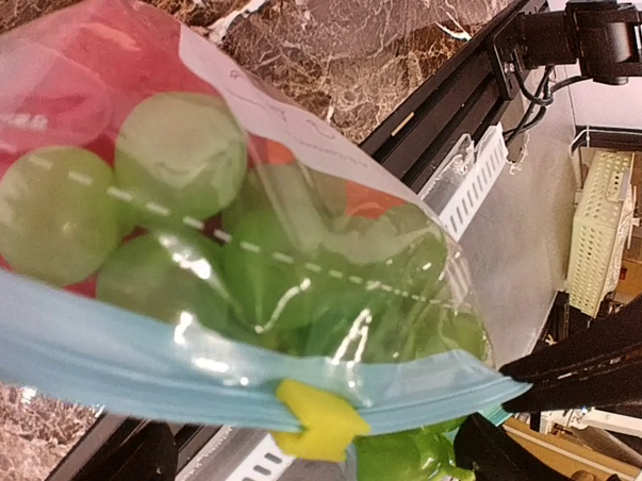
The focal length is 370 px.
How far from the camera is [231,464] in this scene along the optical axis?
0.592 feet

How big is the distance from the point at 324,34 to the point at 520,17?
0.959ft

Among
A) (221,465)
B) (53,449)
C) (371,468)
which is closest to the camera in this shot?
(371,468)

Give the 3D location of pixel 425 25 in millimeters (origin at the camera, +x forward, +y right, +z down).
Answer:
(230, 78, -159)

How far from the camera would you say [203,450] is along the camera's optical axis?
16.8 cm

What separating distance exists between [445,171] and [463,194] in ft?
0.12

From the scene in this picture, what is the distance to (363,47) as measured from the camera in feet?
0.65

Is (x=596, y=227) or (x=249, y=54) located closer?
(x=249, y=54)

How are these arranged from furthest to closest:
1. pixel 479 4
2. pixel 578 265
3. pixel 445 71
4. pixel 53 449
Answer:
pixel 578 265
pixel 479 4
pixel 445 71
pixel 53 449

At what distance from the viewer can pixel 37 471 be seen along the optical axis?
0.11 metres

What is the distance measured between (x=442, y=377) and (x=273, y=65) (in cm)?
15.6

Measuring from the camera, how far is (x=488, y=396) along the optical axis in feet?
0.20

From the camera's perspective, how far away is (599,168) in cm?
52.0

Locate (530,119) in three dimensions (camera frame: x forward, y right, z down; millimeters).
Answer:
(361, 244, -140)

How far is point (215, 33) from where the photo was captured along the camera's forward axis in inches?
5.56

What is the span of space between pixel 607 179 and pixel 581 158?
9.7 centimetres

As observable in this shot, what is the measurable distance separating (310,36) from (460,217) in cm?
18.9

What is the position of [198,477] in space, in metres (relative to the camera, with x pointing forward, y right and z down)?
(0.167, -0.068, 0.133)

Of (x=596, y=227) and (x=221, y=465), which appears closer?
(x=221, y=465)

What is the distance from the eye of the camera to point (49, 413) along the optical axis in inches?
4.58

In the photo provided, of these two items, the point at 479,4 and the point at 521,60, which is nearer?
the point at 479,4

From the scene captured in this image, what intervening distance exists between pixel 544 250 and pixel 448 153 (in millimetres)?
324

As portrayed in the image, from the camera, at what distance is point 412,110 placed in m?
0.23
